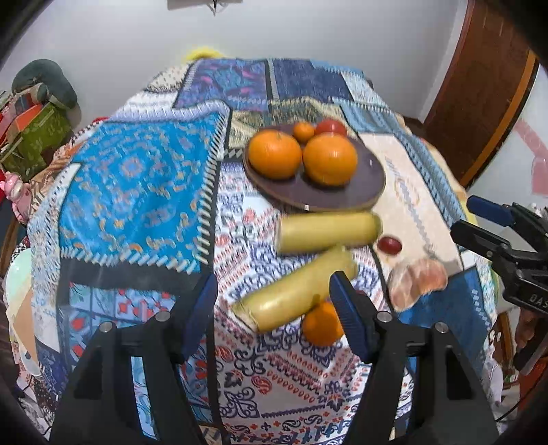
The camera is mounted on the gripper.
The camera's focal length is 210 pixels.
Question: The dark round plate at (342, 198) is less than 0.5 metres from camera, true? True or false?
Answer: true

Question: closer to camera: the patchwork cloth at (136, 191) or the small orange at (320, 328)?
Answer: the small orange

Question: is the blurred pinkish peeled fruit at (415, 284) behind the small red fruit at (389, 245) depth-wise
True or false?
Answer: false

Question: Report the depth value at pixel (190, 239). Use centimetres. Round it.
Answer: 20 centimetres

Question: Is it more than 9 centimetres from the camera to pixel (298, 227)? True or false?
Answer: true

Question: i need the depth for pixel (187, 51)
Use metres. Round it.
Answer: 0.84 metres

